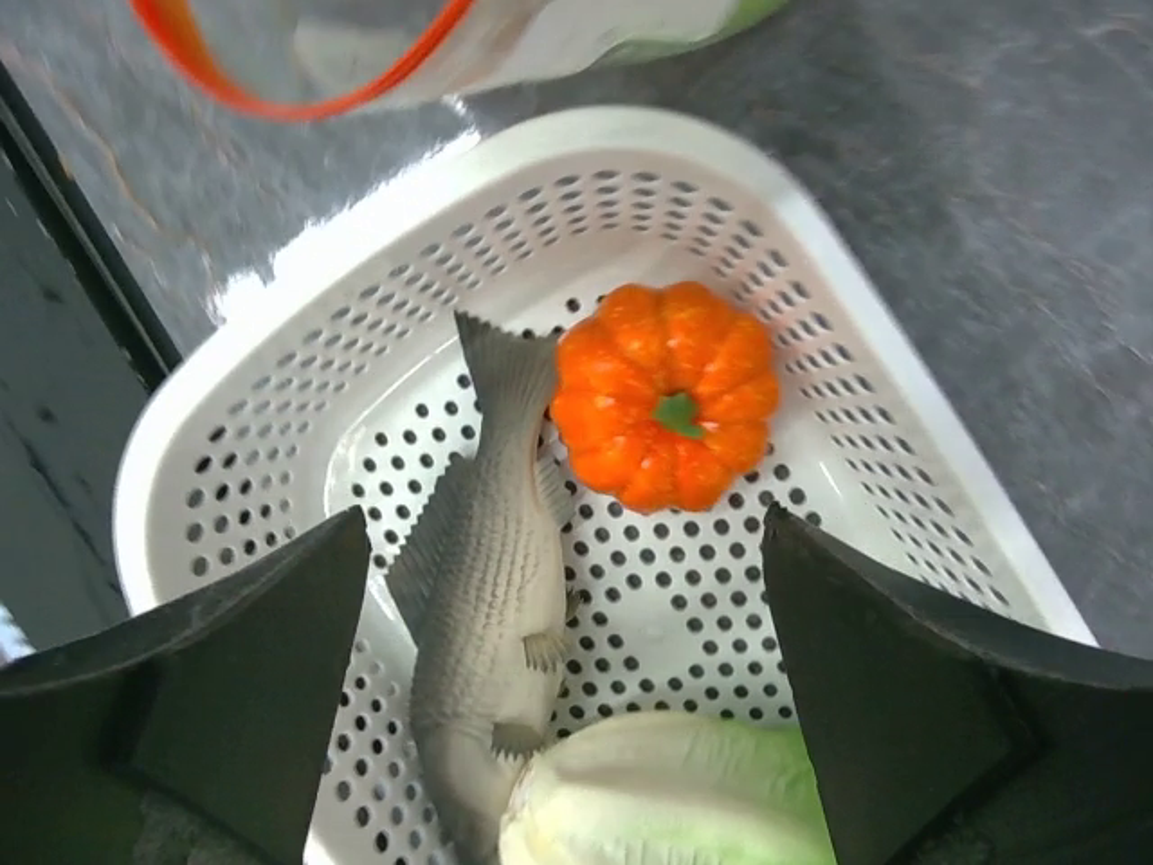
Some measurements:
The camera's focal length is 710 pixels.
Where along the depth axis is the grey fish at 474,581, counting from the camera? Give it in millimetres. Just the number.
269

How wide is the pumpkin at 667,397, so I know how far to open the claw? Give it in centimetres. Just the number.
7.4

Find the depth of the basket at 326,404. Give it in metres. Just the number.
0.274

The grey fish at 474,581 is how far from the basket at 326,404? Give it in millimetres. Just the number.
89

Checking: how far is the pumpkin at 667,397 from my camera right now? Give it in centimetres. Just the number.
22.6

